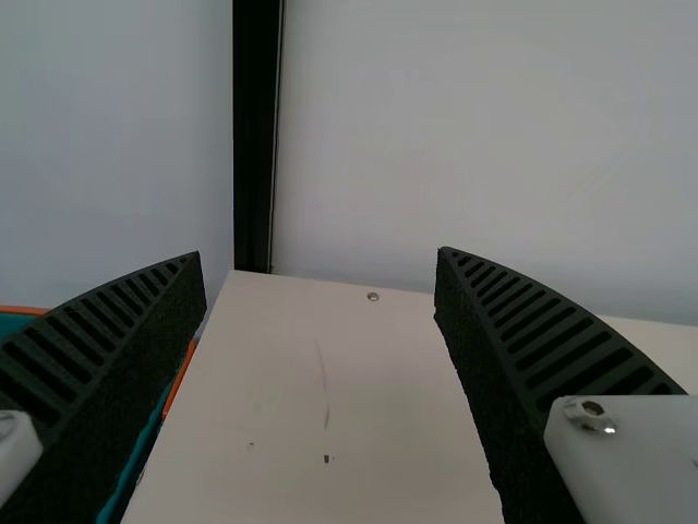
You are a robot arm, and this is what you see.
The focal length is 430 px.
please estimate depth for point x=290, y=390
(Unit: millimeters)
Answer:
373 mm
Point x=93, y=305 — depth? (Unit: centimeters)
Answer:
9.9 cm
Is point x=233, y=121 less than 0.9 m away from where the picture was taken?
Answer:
yep
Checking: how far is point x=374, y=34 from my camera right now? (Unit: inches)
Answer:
16.2 in
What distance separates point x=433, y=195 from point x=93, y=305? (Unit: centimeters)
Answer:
44.0 cm
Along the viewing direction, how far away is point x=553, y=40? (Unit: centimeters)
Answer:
41.4 cm
